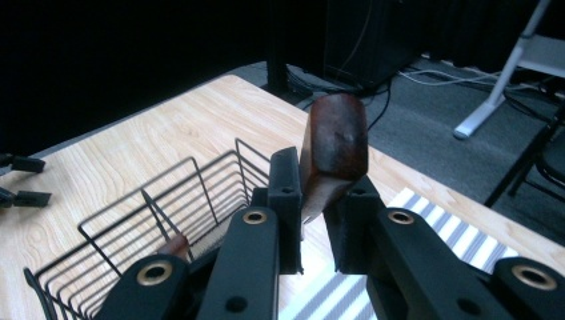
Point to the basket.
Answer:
(167, 214)

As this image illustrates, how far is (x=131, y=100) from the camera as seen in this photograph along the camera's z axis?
1014 mm

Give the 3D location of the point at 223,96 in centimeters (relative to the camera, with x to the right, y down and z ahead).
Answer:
(-13.2, -14.1, 65.0)

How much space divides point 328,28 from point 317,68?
9.29 inches

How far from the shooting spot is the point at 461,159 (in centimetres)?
131.7

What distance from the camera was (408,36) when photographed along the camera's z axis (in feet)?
5.655

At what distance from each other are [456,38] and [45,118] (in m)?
2.164

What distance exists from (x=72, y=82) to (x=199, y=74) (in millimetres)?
454

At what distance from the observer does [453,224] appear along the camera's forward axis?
38.4cm

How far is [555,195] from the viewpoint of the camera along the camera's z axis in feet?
3.206

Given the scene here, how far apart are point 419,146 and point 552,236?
23.05 inches

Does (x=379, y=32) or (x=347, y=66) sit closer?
(x=379, y=32)

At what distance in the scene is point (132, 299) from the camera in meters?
0.051

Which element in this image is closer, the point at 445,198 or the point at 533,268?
the point at 533,268

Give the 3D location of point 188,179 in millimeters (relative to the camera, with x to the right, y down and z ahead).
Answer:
(-94, 20, 291)

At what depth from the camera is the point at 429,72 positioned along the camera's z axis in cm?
190.2

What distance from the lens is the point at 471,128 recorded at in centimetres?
140.3

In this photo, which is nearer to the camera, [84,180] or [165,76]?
[84,180]
